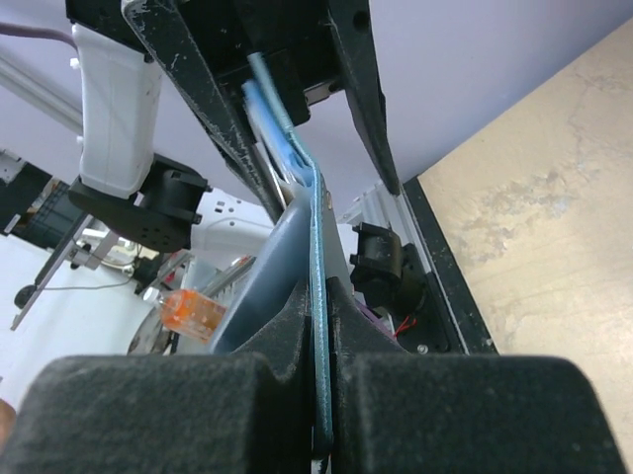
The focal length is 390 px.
the camera and point x=504, y=265 less than 1000mm apart?
Yep
How far does point x=564, y=239 lie from the point of view of this shot in mm? Leave out the unit.
464
Estimate the true distance between point x=92, y=456 and point x=329, y=74. (in mm) Leave out the unit.
222
which of point x=503, y=384 and point x=41, y=283 does the camera see from farther away
point x=41, y=283
How far off is point x=329, y=74 from whoever took this picture in mm? Leave out the unit.
220
